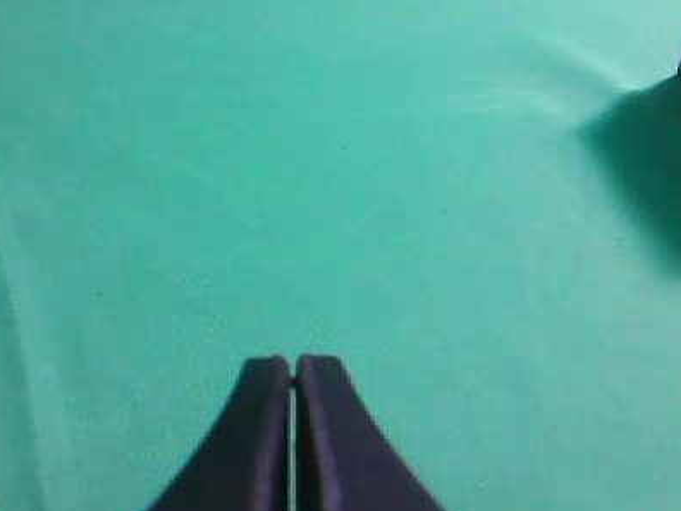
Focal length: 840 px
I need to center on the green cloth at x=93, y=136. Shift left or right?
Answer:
left
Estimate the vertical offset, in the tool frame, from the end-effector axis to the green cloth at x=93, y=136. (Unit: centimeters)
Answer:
down: 3.6 centimetres
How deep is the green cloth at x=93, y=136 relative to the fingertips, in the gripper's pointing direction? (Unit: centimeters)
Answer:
around 26.5 centimetres
